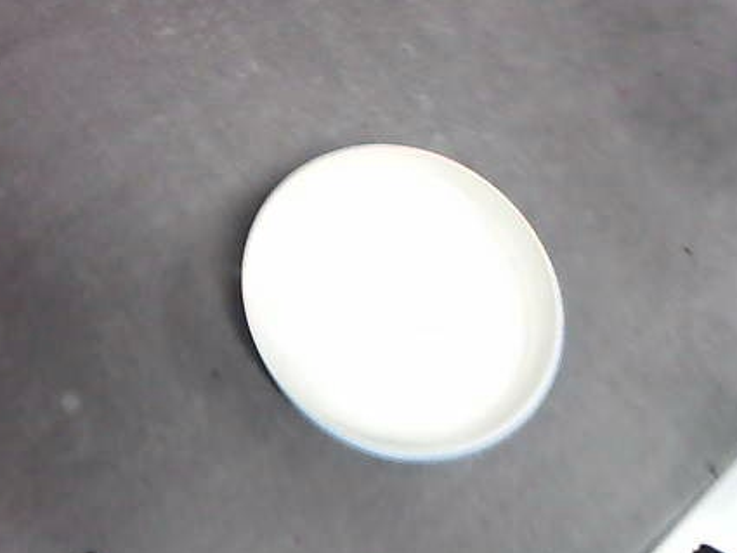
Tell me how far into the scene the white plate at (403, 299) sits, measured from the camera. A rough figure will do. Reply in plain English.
The estimated depth of the white plate at (403, 299) from the camera is 51 centimetres.
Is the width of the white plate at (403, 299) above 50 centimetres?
No
